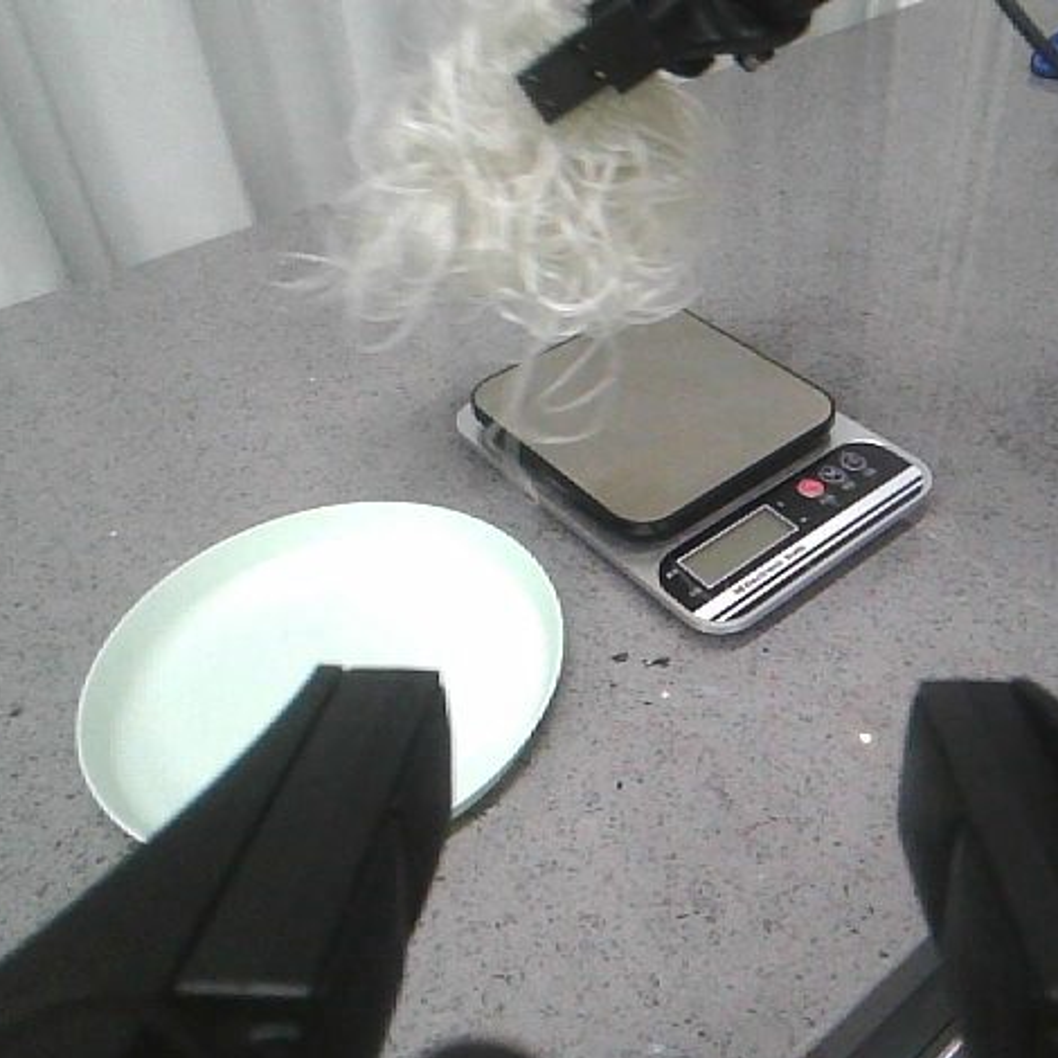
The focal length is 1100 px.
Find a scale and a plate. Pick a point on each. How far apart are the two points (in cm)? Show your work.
Scale: pixel (692, 460), depth ≈ 49.9 cm
Plate: pixel (356, 584), depth ≈ 48.5 cm
Offset in the image plane ≈ 15.7 cm
Depth offset = 49.9 − 48.5 = 1.4 cm
Total distance = √(offset in the image plane² + depth offset²) = √(15.7² + 1.4²) = 15.8 cm
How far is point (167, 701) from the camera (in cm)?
43.7
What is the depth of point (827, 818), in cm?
39.9
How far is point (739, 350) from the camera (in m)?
0.57
